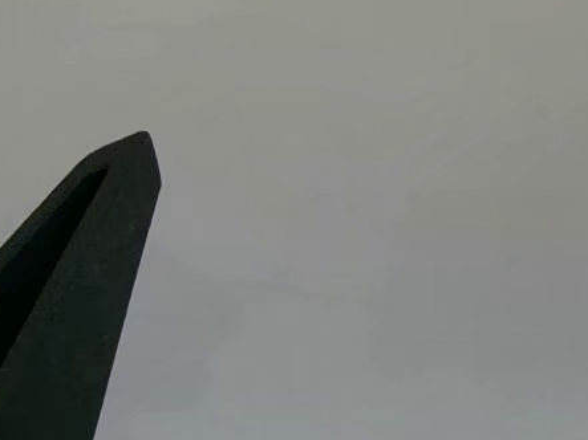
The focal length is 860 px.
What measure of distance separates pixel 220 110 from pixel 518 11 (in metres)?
0.22

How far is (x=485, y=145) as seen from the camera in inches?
18.60

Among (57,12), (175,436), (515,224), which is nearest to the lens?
(175,436)

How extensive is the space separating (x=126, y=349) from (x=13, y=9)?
32.6 cm

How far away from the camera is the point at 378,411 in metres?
0.35

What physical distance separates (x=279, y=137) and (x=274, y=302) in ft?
0.40

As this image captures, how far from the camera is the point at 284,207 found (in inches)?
17.59

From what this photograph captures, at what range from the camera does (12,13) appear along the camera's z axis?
24.10 inches

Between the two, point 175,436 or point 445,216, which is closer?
point 175,436

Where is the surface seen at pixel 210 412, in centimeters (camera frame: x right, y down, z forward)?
(-3.3, 7.9, 36.1)

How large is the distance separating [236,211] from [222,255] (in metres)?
0.03

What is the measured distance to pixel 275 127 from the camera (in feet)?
1.63

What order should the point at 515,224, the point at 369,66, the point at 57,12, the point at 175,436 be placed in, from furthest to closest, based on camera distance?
the point at 57,12
the point at 369,66
the point at 515,224
the point at 175,436

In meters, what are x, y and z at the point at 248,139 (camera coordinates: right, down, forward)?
(-0.024, -0.046, 0.490)

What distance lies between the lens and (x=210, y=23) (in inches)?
23.14

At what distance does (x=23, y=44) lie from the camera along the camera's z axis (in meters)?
0.58

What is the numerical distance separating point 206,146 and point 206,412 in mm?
176

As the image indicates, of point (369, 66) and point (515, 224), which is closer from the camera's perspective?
point (515, 224)

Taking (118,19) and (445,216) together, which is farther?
(118,19)

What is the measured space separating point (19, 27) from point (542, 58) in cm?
34.9

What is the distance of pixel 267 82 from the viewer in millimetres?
530

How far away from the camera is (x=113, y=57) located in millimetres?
564

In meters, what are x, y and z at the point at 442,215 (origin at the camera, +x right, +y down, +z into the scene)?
(0.077, -0.003, 0.434)
